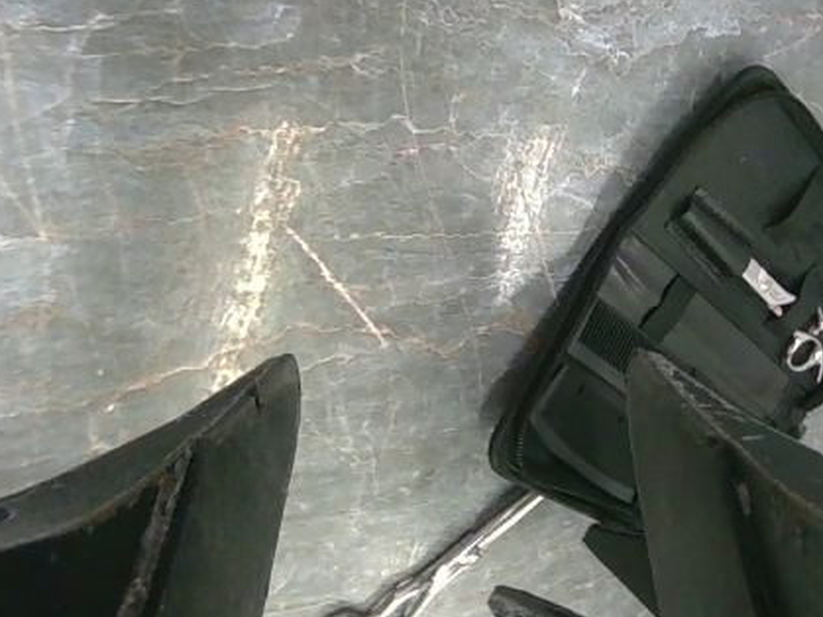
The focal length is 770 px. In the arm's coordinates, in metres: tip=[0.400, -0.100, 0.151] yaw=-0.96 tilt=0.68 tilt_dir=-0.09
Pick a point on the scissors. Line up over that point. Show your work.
Scissors: pixel (806, 354)
Going straight down, the gripper lands at: (276, 199)
Error right in the picture ≈ 0.285 m
Error up in the picture ≈ -0.129 m
Picture right, in the arm's axes = (cos(yaw), sin(yaw)) = (cos(-0.96), sin(-0.96)) = (0.574, -0.819)
Picture up, in the arm's axes = (-sin(yaw), cos(yaw)) = (0.819, 0.574)
Move = error right × picture right + error up × picture up = 0.285 × (0.574, -0.819) + (-0.129) × (0.819, 0.574) = (0.058, -0.307) m
New position = tip + move = (0.400, -0.100) + (0.058, -0.307) = (0.458, -0.407) m
Length of the move = √(0.058² + (-0.307)²) = 0.312 m
Already lined up (within 0.02 m)? 0.312 ≥ 0.02, so no
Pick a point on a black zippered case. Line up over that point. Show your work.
Black zippered case: pixel (749, 185)
Going straight down, the gripper lands at: (276, 199)
Error right in the picture ≈ 0.216 m
Error up in the picture ≈ -0.021 m
Picture right, in the arm's axes = (cos(yaw), sin(yaw)) = (cos(-0.96), sin(-0.96)) = (0.574, -0.819)
Picture up, in the arm's axes = (-sin(yaw), cos(yaw)) = (0.819, 0.574)
Move = error right × picture right + error up × picture up = 0.216 × (0.574, -0.819) + (-0.021) × (0.819, 0.574) = (0.107, -0.189) m
New position = tip + move = (0.400, -0.100) + (0.107, -0.189) = (0.507, -0.289) m
Length of the move = √(0.107² + (-0.189)²) = 0.217 m
Already lined up (within 0.02 m)? 0.217 ≥ 0.02, so no
